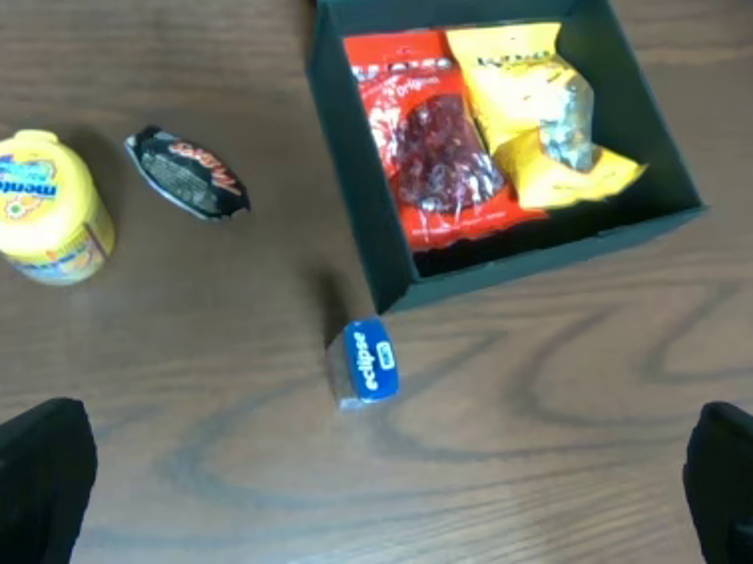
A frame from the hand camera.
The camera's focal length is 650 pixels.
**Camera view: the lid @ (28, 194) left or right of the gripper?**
Left.

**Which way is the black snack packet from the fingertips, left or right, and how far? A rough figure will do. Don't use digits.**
Left twelve centimetres.

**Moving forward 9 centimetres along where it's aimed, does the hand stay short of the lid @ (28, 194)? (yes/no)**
Yes.

